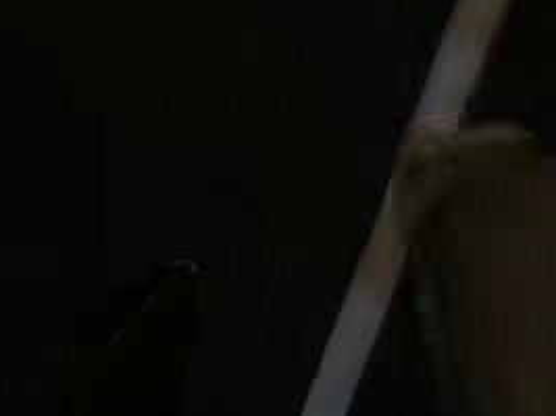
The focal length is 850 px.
Judge whether pixel <361, 300> lies more than 33cm away from the camera. Yes or no?
yes
please estimate depth for pixel <357, 263>
[cm] Number only.
62.7
How far apart, point to point, are pixel <361, 300> and pixel <386, 9>? [cm] Number only.
21.5
What's the straight distance from pixel <327, 315> over to pixel <357, 263>? [cm] Number only.
4.5
How far do you reckon pixel <288, 300> is from pixel <307, 246>? [cm] Number only.
4.3
